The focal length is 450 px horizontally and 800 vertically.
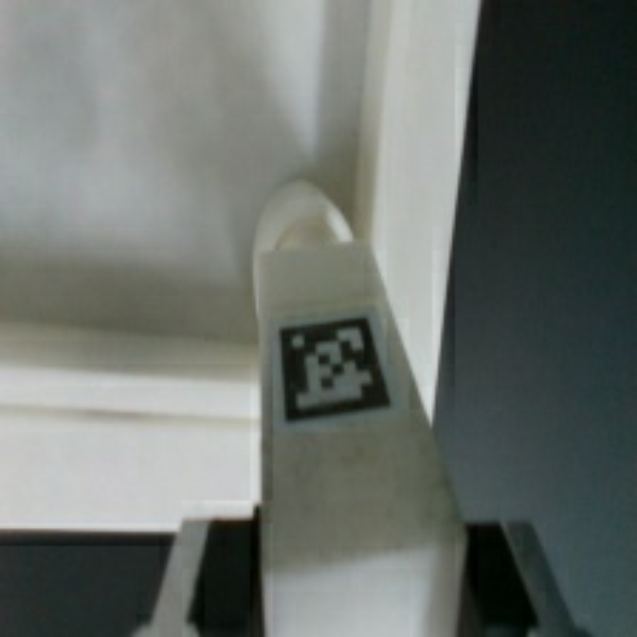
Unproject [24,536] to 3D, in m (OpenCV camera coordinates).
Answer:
(-0.109, 0.046, 0.164)

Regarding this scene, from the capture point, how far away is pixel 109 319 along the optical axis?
15.6 centimetres

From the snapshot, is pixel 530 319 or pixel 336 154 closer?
pixel 336 154

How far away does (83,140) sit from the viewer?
14.6 centimetres

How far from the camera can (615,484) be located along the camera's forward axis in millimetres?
209

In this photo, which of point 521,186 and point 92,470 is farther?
point 521,186

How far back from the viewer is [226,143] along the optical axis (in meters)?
0.15

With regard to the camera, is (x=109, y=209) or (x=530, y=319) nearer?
(x=109, y=209)

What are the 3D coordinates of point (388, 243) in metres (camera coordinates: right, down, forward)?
(0.020, -0.012, 0.140)

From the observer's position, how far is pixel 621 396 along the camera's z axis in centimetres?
20.2

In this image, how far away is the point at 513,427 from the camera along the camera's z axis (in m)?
0.19

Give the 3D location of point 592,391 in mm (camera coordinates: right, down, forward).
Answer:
(119, 19, 198)

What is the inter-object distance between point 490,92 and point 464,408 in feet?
0.23

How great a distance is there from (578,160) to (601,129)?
0.037ft

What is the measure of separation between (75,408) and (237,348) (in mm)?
51

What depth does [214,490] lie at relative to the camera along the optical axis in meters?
0.14

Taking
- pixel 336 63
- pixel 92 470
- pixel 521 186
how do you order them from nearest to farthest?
pixel 92 470 → pixel 336 63 → pixel 521 186

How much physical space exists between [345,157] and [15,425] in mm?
114

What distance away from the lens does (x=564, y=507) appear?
205 mm

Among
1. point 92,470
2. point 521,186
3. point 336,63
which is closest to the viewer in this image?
point 92,470

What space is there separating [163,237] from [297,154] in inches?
1.93

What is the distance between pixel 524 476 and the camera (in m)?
0.20

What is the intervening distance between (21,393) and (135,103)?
0.197ft
